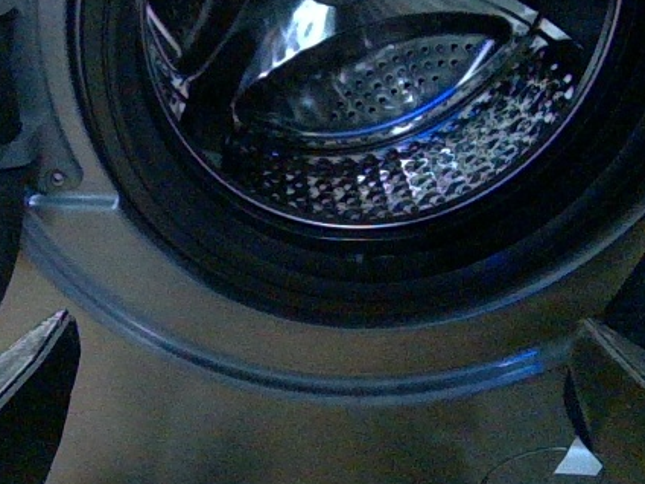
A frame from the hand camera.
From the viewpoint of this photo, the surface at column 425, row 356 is 20.0 inches away.
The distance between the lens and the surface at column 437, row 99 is 27.6 inches.
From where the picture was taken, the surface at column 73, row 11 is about 12.6 inches away.
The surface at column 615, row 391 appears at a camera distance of 3.6 inches.
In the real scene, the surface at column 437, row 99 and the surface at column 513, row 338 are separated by 12.2 inches, point to point.
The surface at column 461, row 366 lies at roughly 20.4 inches from the camera.
